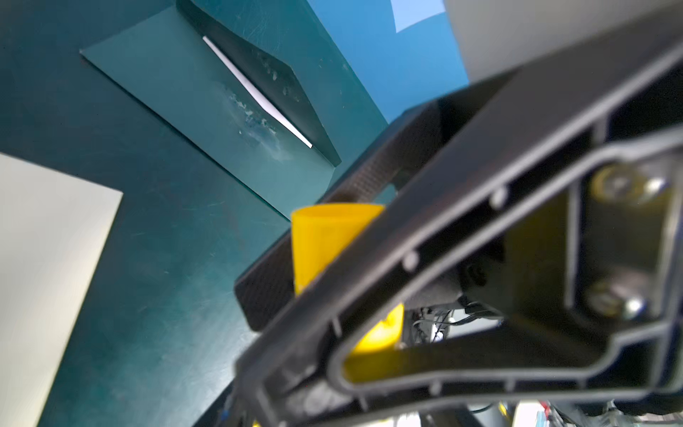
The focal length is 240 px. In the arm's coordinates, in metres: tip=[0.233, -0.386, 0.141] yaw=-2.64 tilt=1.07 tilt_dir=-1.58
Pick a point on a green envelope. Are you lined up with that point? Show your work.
Green envelope: pixel (157, 58)
Where the gripper would land if it went straight down: (226, 352)
Offset right in the image ≈ -0.096 m
Offset up in the image ≈ 0.217 m
Image right, in the arm's axes = (cos(yaw), sin(yaw)) = (cos(-2.64), sin(-2.64)) = (-0.877, -0.481)
Image up, in the arm's axes = (-sin(yaw), cos(yaw)) = (0.481, -0.877)
Move = offset right · image right + offset up · image up = -0.096 · (-0.877, -0.481) + 0.217 · (0.481, -0.877) = (0.189, -0.144) m
Goal = tip + move = (0.233, -0.386) + (0.189, -0.144) = (0.422, -0.530) m
Distance to move = √(0.189² + (-0.144)²) = 0.238 m
Lined up (within 0.02 m)? 0.238 ≥ 0.02, so no
